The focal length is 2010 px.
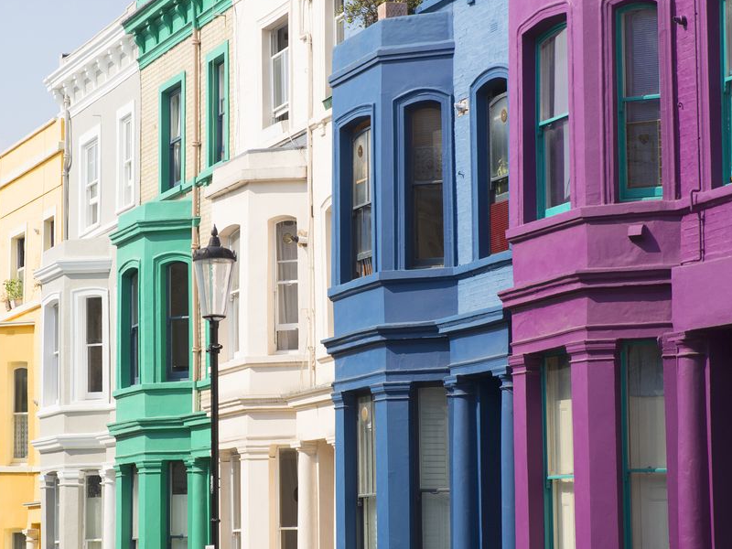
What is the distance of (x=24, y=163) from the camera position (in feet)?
140

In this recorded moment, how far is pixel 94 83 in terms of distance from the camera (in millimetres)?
38745

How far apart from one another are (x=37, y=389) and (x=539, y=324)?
68.3 ft

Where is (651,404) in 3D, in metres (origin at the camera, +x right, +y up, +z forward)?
(2.81, -1.28, 19.90)

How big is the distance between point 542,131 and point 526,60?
79 centimetres

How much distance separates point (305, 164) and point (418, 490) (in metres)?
6.69

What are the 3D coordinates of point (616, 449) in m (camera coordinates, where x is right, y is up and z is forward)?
(2.44, -1.71, 19.74)

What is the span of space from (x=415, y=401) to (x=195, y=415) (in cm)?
827

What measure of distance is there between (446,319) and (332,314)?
4.30m

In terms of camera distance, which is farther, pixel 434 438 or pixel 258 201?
pixel 258 201

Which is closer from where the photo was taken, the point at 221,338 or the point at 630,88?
the point at 630,88

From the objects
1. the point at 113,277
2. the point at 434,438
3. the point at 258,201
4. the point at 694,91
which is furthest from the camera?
the point at 113,277

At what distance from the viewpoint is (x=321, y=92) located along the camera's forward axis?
29180mm

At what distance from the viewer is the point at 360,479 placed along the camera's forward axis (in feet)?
84.4

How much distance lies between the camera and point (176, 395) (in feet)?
108

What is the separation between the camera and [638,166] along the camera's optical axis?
2009 cm

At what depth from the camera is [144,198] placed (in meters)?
35.8

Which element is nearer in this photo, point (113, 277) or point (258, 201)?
point (258, 201)

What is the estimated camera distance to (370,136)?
2536 cm

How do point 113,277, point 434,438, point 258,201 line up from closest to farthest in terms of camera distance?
point 434,438 < point 258,201 < point 113,277

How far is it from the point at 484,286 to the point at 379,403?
2.38 metres

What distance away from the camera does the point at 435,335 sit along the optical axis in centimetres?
2427

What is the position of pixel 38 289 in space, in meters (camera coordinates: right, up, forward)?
(-6.61, -0.31, 40.63)
